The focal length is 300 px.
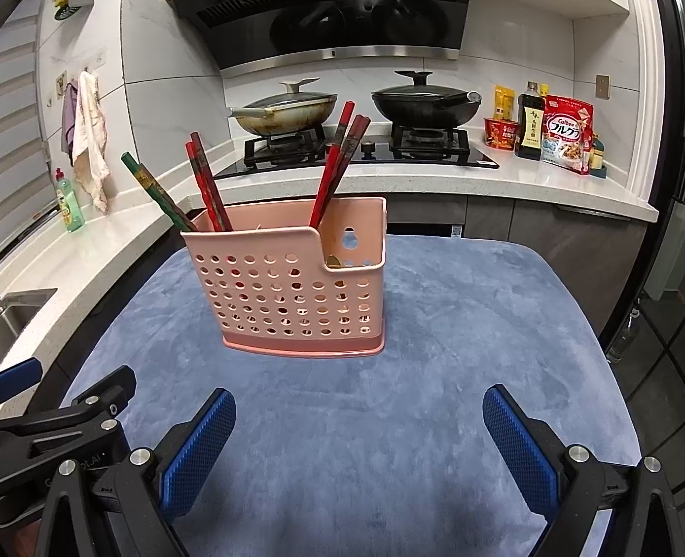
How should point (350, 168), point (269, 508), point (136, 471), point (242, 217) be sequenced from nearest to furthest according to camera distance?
point (136, 471) < point (269, 508) < point (242, 217) < point (350, 168)

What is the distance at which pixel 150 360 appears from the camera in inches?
12.34

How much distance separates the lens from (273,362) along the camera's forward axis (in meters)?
0.31

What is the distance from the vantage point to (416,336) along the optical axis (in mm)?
320

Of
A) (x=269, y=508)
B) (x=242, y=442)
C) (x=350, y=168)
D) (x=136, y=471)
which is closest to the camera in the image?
(x=136, y=471)

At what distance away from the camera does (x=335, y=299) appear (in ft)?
0.88

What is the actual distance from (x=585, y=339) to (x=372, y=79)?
1088mm

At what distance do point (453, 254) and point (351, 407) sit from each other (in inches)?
11.85

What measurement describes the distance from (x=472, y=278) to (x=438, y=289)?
6.0cm

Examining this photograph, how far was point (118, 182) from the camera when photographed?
66.8 centimetres

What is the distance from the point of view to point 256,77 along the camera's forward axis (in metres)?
0.99

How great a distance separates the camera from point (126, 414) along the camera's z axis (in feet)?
0.82

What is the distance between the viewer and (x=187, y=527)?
0.16 metres

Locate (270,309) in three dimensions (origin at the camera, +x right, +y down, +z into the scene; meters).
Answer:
(-0.069, 0.029, 0.282)

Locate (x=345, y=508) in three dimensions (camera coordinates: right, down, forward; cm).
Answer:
(0.0, 16.9, 18.0)

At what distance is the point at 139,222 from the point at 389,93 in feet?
2.27

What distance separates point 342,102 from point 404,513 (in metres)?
1.21

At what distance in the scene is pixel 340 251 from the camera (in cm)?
30.4

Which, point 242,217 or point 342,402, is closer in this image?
point 342,402

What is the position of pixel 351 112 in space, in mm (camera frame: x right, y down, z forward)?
(5, -132, 217)

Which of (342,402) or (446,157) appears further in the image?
(446,157)

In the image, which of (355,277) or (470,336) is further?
(470,336)

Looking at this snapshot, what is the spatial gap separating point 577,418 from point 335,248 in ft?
0.97
